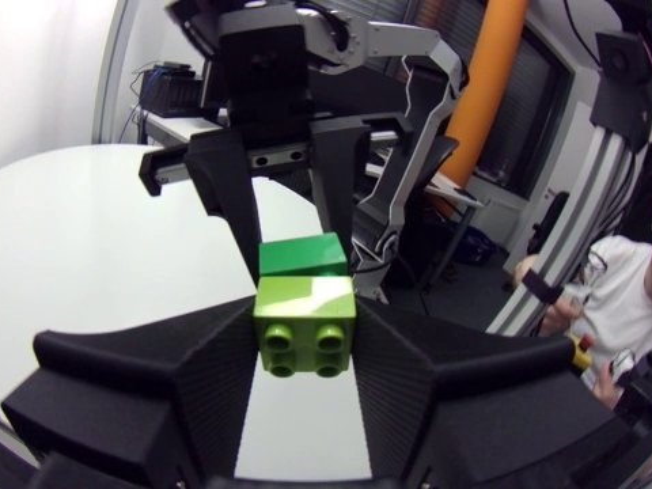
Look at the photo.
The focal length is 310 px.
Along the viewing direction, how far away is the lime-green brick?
9.1 centimeters.
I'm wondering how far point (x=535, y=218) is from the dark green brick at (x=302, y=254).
Just about 362.7 centimeters.
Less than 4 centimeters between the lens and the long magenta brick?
I can't see the long magenta brick here.
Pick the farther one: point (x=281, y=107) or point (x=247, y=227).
Point (x=281, y=107) is the more distant one.
